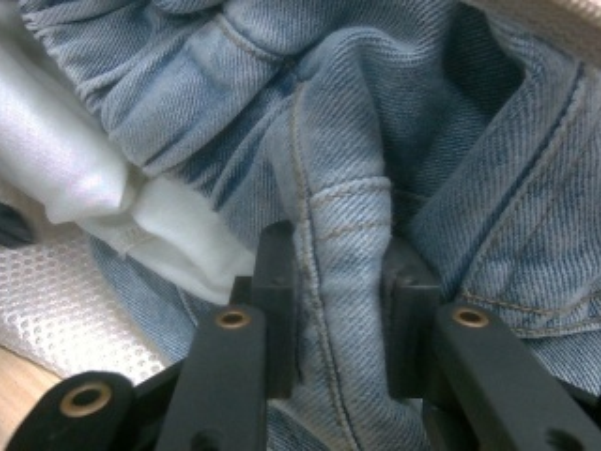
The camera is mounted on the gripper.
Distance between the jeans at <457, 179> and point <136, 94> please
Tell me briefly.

About 0.075 m.

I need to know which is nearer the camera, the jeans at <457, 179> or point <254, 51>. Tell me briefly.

The jeans at <457, 179> is in front.

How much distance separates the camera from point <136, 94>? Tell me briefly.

Close to 0.097 m.

